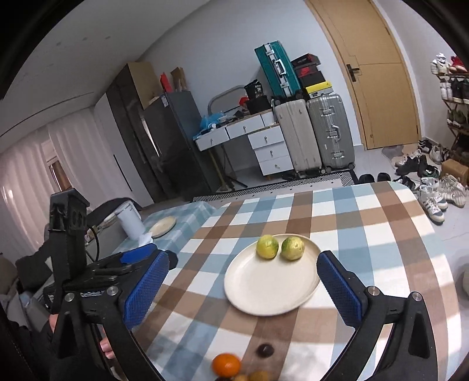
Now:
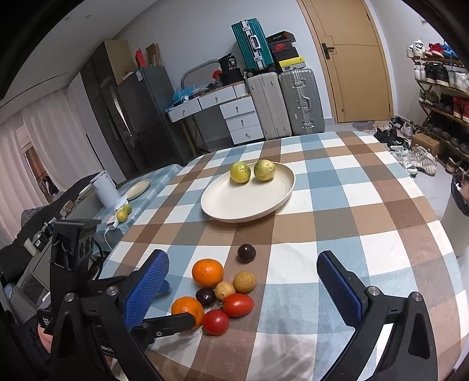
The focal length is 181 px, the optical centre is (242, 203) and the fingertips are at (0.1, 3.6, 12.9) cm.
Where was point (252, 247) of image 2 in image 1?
[270, 347]
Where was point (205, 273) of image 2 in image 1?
[223, 367]
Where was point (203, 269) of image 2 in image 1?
[222, 364]
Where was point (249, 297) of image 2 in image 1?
out of view
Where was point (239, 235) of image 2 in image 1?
[260, 326]
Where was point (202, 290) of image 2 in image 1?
[220, 378]
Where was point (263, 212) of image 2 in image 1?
[286, 308]
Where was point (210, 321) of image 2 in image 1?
out of view
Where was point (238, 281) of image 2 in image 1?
[253, 377]
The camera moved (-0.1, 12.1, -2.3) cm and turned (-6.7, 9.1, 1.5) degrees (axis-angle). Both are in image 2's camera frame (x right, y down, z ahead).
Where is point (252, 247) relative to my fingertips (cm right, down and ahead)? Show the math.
Same point in image 1: (270, 347)
Lens distortion: too large to triangulate
Depth by eye ~ 24.5 cm
Right of the camera ~ 1.3 cm
Down from the camera ~ 6.2 cm
Offset = (right, down, depth) - fingertips = (1.3, 6.2, 24.5) - (0.1, 3.6, 12.9) = (1.2, 2.6, 11.6) cm
Between the fingers? no
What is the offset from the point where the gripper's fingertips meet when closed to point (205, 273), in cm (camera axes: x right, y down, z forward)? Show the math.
Same point in image 1: (223, 367)
Lens distortion: too large to triangulate
Depth by eye ~ 20.9 cm
Right of the camera ~ -4.7 cm
Down from the camera ~ 8.7 cm
Offset = (right, down, depth) - fingertips = (-4.7, 8.7, 20.9) - (0.1, 3.6, 12.9) = (-4.8, 5.1, 8.0) cm
Between the fingers? no
